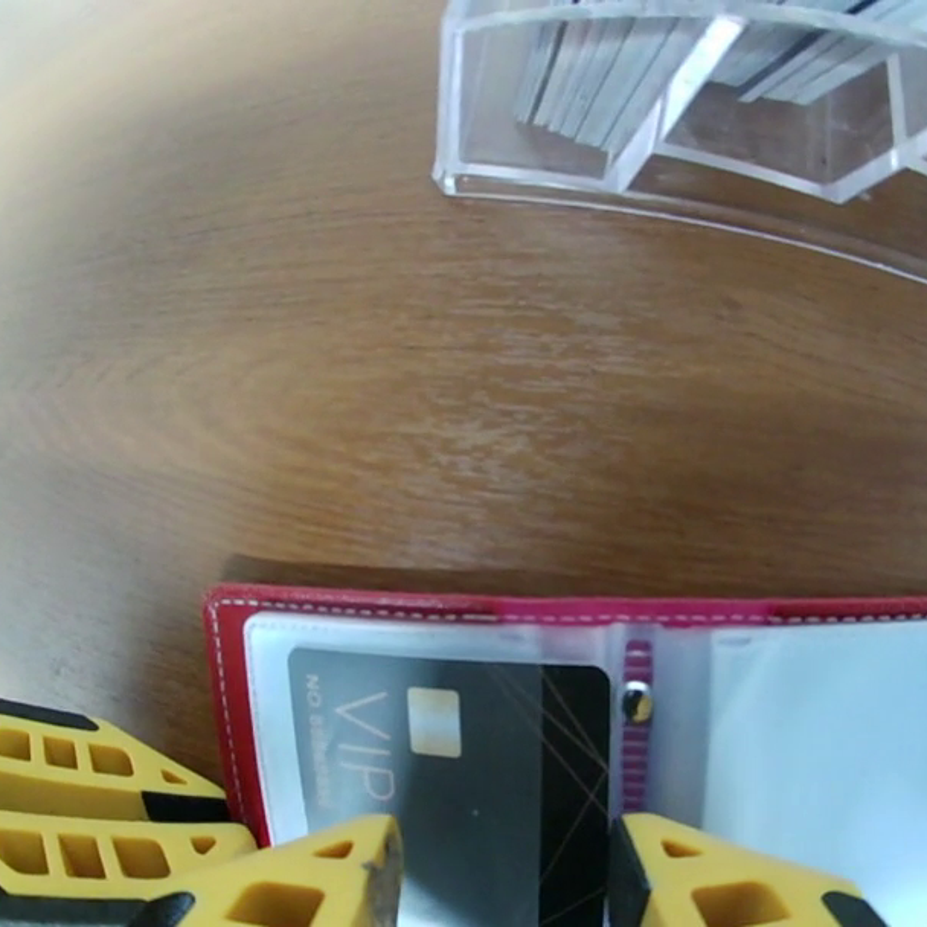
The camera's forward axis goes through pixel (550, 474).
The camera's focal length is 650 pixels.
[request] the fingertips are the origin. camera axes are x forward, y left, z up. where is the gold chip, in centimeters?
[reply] (0.8, 1.7, 1.5)
